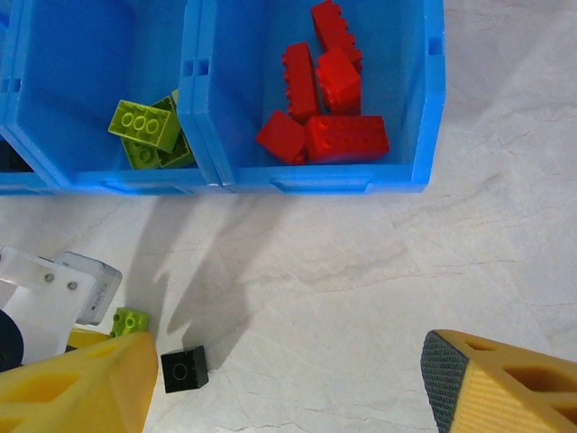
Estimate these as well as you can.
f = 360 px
(1) What move in the plane perpendicular to the gripper's axis makes the tool tip face the red lego near (337, 139) head-on? In centimetres, please. Positive means right and up.
Solution: +3.8, +0.7
(2) fingertips to the lime green brick near (129, 320), forward component along the approach axis only? In centimetres, please.
Solution: 18.2
(3) how far is the lime green brick near (129, 320) off the gripper centerline, left or right? In centimetres, please. Count right as positive.
Solution: -14.6
(4) If we only count the gripper's forward direction, how far is the red lego near (337, 139) from the fingertips? In centimetres, please.
Solution: 20.2
